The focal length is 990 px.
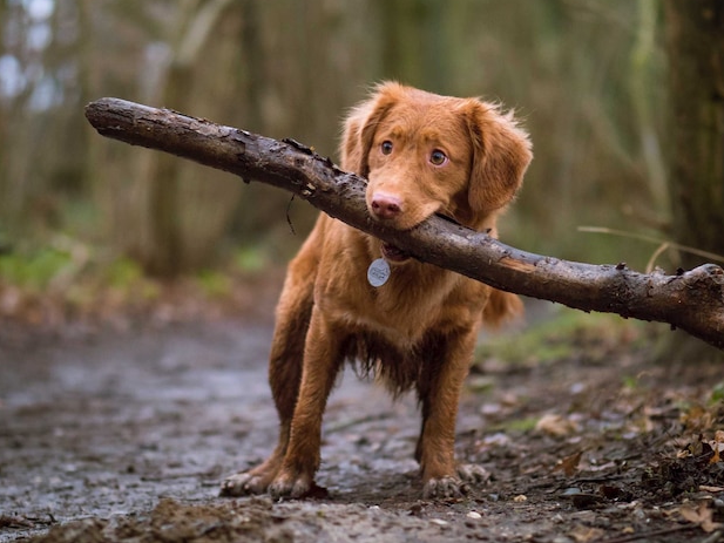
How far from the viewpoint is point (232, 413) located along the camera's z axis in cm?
810

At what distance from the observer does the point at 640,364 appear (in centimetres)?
740

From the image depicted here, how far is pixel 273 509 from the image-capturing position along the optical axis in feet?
12.6

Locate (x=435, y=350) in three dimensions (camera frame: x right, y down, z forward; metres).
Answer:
(0.38, 0.40, 5.09)

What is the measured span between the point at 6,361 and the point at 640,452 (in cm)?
680

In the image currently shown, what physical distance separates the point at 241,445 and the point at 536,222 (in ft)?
51.2

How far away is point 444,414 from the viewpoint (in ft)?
16.2

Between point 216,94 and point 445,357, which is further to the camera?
point 216,94

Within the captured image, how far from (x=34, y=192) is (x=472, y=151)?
795 inches

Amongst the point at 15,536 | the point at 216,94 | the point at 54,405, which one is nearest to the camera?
the point at 15,536

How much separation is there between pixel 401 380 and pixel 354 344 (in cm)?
36

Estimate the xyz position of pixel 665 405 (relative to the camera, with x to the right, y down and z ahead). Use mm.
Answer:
(1765, 777, 5705)

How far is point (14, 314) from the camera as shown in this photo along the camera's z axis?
39.0ft

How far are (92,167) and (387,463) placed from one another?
12815 mm

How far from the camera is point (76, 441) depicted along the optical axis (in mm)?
6827

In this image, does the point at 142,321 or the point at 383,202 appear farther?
the point at 142,321

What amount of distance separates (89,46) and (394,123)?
558 inches

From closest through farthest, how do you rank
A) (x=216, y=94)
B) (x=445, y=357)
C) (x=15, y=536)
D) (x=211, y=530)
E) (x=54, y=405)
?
1. (x=211, y=530)
2. (x=15, y=536)
3. (x=445, y=357)
4. (x=54, y=405)
5. (x=216, y=94)

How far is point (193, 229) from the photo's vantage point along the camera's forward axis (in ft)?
56.1

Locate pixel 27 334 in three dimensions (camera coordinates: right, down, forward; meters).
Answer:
(-3.70, 0.70, 11.15)

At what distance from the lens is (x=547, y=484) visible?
4569mm

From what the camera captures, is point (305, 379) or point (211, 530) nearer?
point (211, 530)

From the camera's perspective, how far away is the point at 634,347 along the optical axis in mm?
8488
